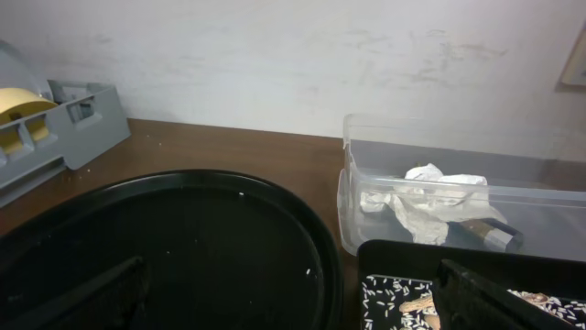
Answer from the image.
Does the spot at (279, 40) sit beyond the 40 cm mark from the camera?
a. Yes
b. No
a

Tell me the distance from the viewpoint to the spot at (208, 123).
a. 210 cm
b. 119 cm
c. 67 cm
c

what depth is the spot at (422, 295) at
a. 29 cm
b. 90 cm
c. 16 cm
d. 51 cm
a

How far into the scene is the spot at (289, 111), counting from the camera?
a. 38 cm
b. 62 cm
b

